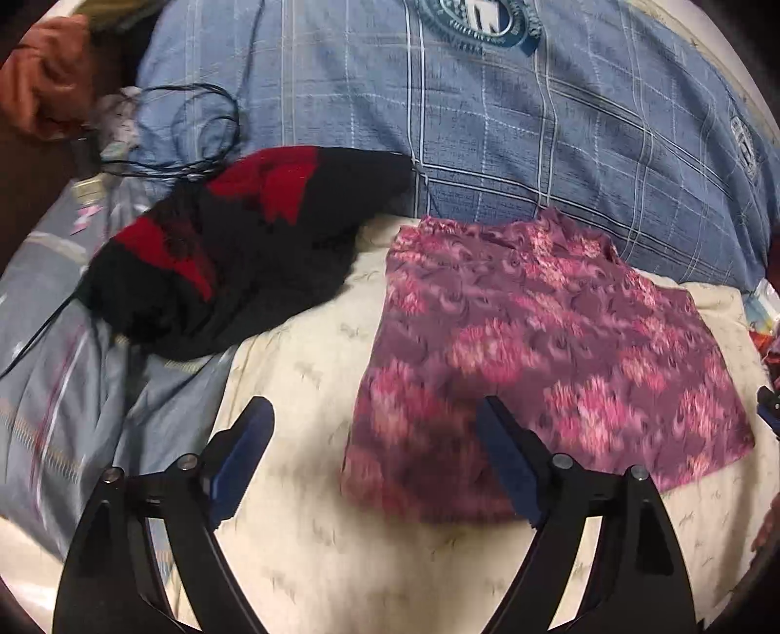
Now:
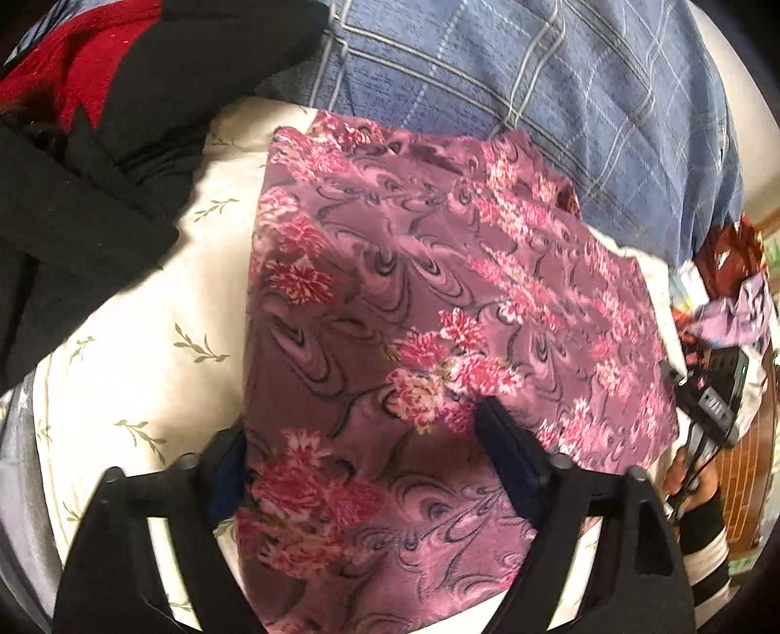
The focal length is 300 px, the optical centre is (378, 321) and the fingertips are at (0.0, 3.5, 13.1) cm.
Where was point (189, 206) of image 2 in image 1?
[350, 274]
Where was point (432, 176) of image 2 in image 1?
[493, 251]
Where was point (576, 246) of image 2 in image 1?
[613, 283]
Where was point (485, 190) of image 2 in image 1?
[529, 257]
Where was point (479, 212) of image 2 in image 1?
[525, 271]
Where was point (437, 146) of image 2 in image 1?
[496, 232]
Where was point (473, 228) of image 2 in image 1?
[519, 280]
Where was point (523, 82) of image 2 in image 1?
[543, 170]
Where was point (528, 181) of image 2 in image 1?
[561, 243]
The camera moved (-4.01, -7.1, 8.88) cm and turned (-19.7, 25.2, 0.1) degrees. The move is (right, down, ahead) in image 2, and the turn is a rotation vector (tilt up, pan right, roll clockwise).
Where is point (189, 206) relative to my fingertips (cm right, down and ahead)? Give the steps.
Match in image 1: (350, 274)
Lens distortion: too large to triangulate
Estimated depth ≈ 14.1 cm
Right of the camera ≈ -11.1 cm
Down from the camera ≈ -6.7 cm
Offset = (right, down, depth) - fingertips = (-11.1, -6.7, 14.1) - (0.0, 3.5, 13.1) = (-11.1, -10.2, 1.0) cm
Is that point where the fingertips would close? no
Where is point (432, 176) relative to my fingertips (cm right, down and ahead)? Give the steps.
Match in image 1: (493, 251)
Lens distortion: too large to triangulate
Estimated depth ≈ 18.5 cm
Right of the camera ≈ 3.7 cm
Down from the camera ≈ -9.9 cm
Offset = (right, down, depth) - fingertips = (3.7, -9.9, 18.5) - (0.0, 3.5, 13.1) = (3.7, -13.4, 5.4) cm
Is that point where the fingertips would close? no
